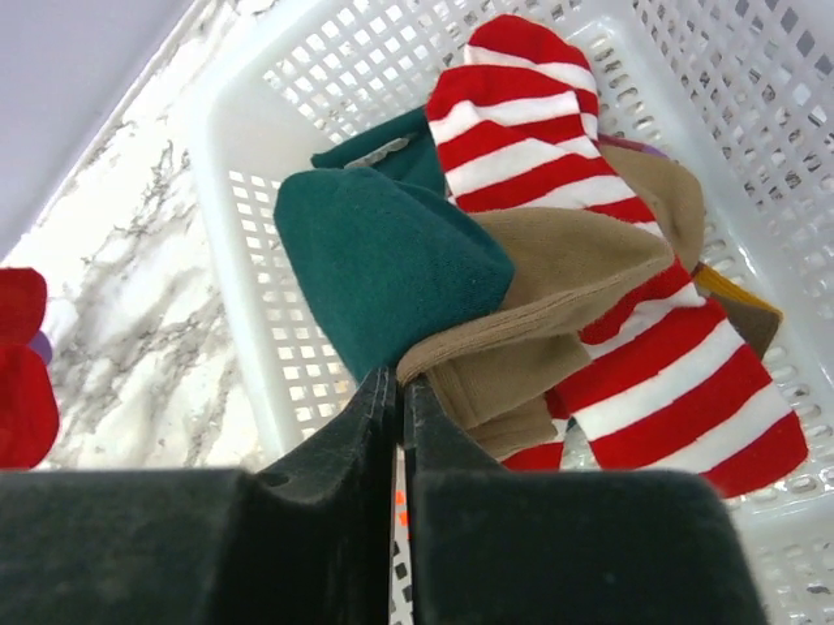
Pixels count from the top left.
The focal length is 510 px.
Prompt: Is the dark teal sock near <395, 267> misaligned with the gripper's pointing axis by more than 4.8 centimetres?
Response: No

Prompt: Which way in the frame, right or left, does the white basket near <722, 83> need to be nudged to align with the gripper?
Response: Left

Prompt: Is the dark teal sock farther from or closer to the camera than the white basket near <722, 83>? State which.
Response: Closer

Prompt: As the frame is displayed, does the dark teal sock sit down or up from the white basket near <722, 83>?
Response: Down

